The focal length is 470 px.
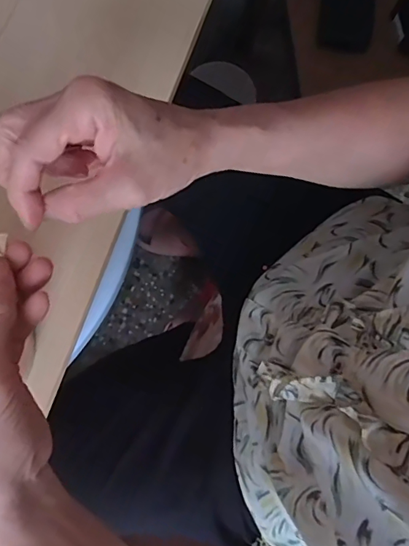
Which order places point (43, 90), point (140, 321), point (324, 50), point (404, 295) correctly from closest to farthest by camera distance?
point (404, 295)
point (43, 90)
point (324, 50)
point (140, 321)

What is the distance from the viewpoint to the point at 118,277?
18.34 inches

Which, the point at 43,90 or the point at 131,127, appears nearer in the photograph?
the point at 131,127

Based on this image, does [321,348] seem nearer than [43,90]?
Yes

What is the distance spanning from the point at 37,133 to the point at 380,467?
0.827 ft

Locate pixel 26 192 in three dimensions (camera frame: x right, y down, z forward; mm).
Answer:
(-98, -44, 245)

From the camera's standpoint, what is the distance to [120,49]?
0.509 m

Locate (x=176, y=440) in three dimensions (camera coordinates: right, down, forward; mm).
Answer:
(-34, 178, 519)

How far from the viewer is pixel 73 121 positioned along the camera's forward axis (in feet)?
0.779

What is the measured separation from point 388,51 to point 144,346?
0.580 metres

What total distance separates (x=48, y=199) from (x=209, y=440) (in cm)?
35.1

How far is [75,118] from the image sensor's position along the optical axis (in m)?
0.237

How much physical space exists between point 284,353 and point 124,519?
24.6 cm

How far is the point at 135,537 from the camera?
0.445m

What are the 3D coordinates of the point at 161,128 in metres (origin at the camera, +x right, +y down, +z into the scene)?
(-0.025, -0.081, 0.253)

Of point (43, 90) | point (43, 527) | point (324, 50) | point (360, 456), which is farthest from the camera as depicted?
point (324, 50)

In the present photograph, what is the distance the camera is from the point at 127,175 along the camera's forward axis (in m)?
0.245

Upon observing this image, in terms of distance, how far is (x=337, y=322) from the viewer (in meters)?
0.369

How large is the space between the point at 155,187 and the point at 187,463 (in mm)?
355

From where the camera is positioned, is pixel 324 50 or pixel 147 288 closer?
pixel 324 50

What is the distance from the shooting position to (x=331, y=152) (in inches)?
13.34

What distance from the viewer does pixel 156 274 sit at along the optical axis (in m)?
1.093

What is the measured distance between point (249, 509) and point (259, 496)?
0.035 metres
